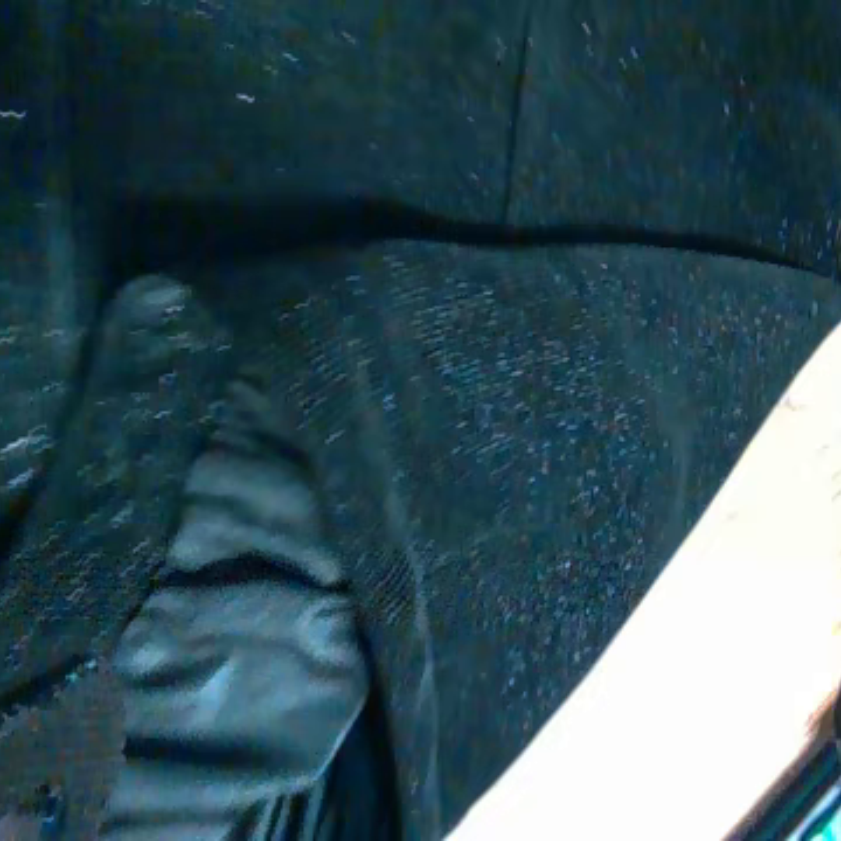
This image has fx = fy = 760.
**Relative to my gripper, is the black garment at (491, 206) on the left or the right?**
Right

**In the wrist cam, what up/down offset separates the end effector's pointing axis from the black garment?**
Up 15 millimetres

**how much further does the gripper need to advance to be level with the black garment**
~244 millimetres

